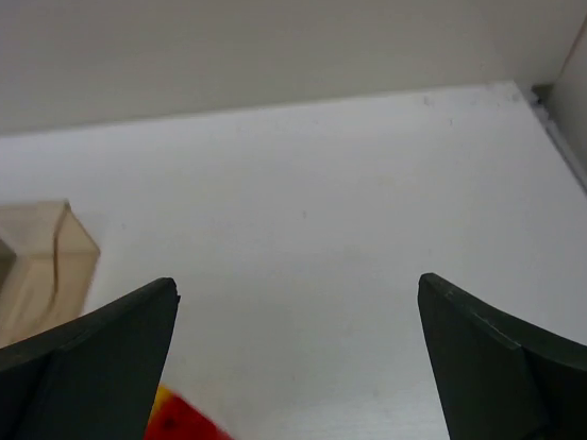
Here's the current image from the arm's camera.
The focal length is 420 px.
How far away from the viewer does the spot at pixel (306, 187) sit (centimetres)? 37.7 cm
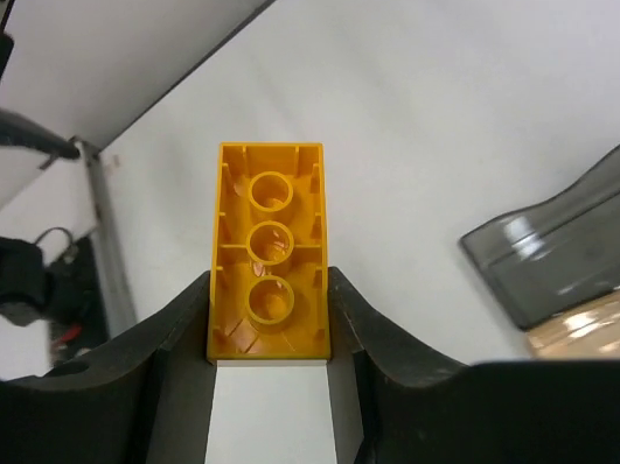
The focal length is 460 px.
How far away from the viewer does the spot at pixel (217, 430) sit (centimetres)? 46.3 cm
